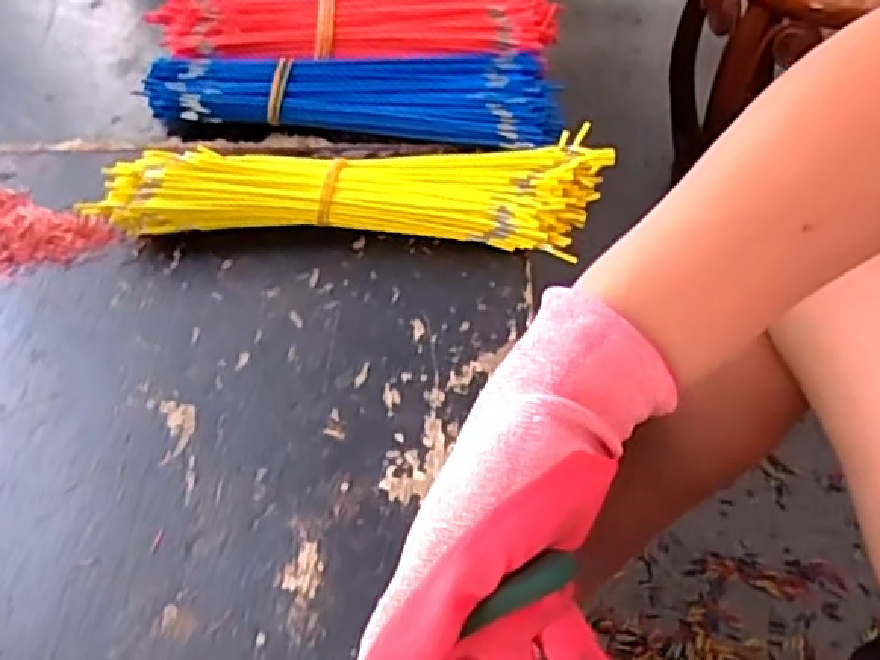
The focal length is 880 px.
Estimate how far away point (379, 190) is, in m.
0.468
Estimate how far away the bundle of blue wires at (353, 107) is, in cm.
54.2
